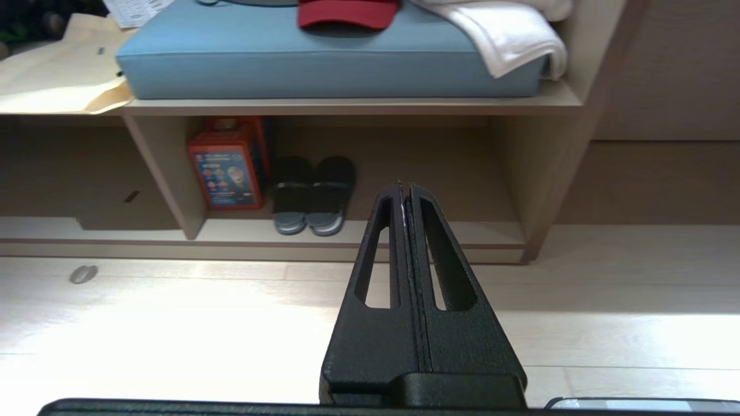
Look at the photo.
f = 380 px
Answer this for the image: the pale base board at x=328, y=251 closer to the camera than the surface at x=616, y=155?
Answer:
Yes.
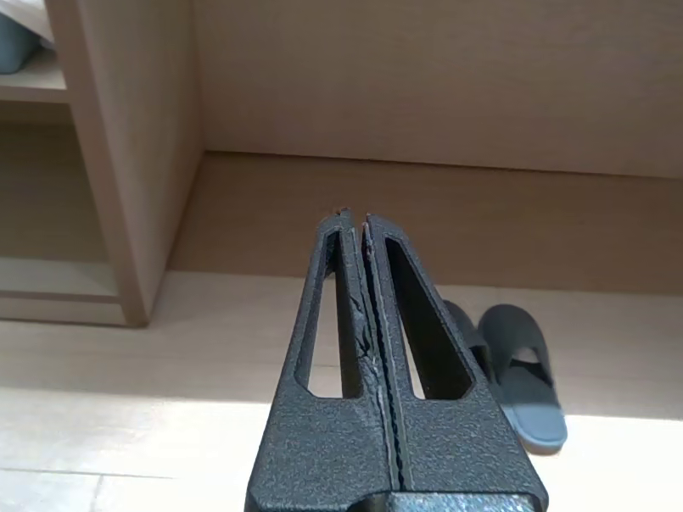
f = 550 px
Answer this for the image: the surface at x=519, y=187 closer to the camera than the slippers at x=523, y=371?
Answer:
No.
